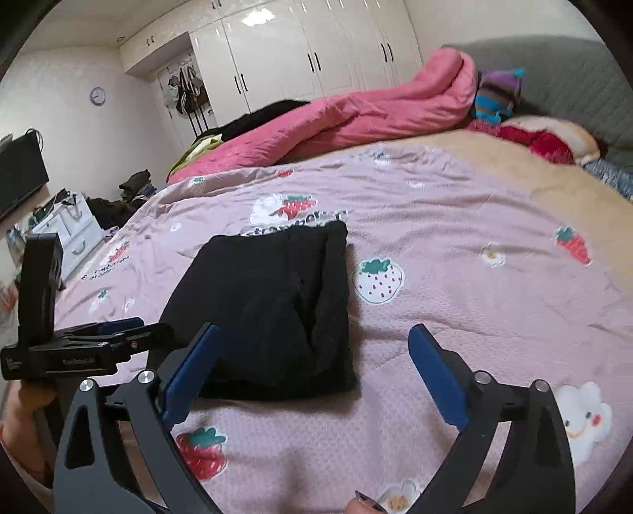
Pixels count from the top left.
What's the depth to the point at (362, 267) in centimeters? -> 28.8 centimeters
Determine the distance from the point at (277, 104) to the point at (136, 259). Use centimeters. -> 94.6 centimeters
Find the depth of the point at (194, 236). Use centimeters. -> 49.8 centimeters
